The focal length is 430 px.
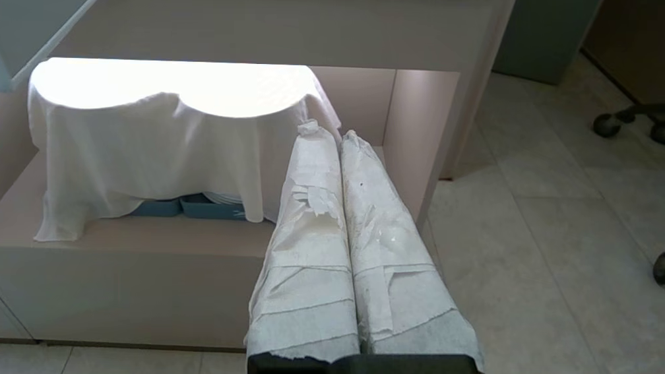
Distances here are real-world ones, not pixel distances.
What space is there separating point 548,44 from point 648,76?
462 millimetres

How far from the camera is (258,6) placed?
46.5 centimetres

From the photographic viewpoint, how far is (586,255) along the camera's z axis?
1.393 metres

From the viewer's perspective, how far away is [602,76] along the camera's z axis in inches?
83.09

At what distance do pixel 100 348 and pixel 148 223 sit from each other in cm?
44.8

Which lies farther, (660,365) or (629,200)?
(629,200)

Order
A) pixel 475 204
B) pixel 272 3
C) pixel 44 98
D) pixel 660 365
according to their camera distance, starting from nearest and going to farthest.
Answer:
pixel 272 3 < pixel 44 98 < pixel 660 365 < pixel 475 204

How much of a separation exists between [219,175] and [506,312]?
35.96 inches

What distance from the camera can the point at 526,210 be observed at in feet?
4.906

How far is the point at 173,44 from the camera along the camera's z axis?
494 millimetres

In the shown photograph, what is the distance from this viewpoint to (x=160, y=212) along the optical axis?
2.700 feet

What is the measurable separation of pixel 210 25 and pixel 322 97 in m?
0.345

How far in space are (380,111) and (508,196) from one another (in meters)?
0.759

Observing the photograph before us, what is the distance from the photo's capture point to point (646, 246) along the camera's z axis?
1443mm

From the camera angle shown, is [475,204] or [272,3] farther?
[475,204]

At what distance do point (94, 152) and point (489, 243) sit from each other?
115.1 centimetres

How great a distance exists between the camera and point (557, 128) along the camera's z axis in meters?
1.808

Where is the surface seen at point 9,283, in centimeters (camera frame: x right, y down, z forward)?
(-66.4, 19.9, 83.5)

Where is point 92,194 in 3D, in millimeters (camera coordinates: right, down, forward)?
(-448, 14, 769)

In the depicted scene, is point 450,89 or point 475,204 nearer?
point 450,89

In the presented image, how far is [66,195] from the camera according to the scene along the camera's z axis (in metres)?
0.759

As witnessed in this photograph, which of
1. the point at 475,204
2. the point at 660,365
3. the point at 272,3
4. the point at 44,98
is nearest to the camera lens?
the point at 272,3

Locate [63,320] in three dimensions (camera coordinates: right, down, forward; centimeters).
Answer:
(-61.0, 30.3, 93.4)
